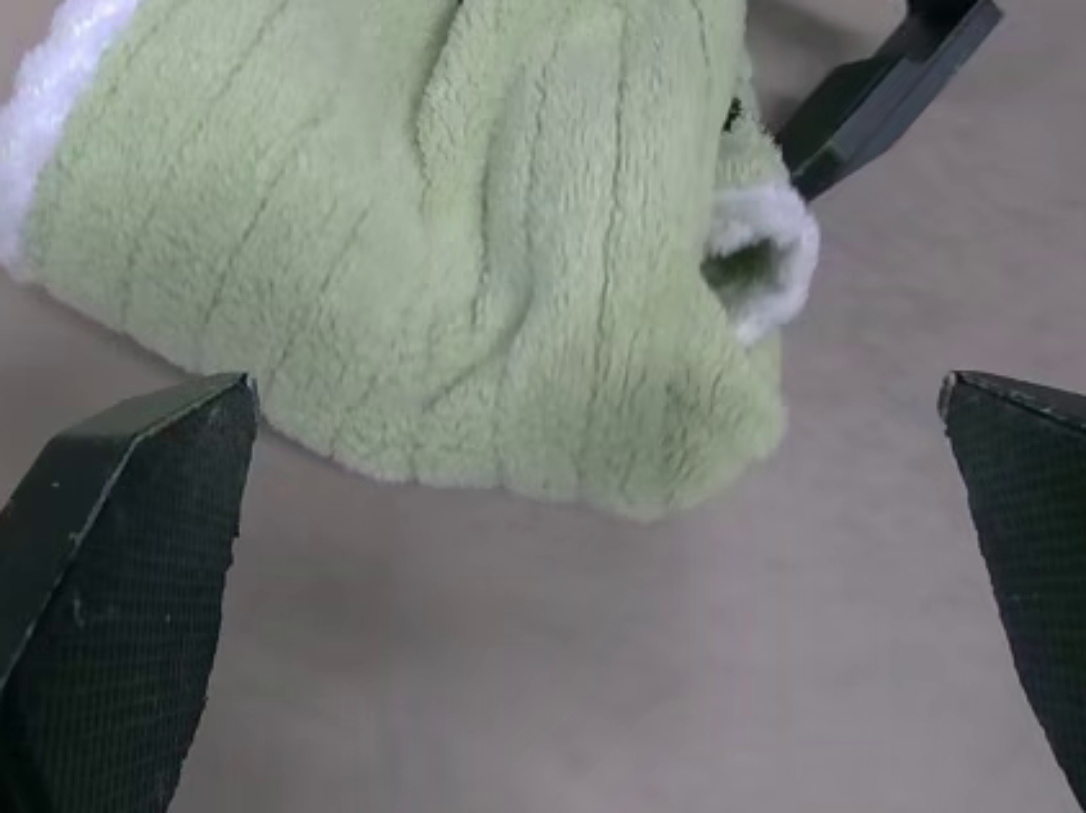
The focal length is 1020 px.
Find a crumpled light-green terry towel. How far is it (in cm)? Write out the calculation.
Position in the image: (451, 196)
Edges: (16, 82), (770, 138)
Size in the image = sqrt((770 - 16)^2 + (138 - 82)^2) = 756 px
Actual size: about 11.9 cm
Distance = focal length * actual size / size in the image = 1020 * 11.9 / 756 = 16.1 cm
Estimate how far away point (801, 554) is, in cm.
15.1
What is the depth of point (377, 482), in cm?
14.7
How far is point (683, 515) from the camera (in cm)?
15.1
